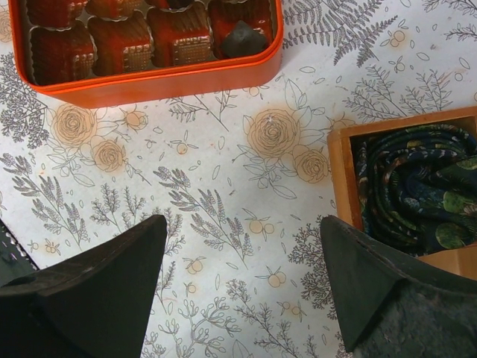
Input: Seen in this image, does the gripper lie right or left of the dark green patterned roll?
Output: left
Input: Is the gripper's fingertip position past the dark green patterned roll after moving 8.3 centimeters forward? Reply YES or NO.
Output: YES
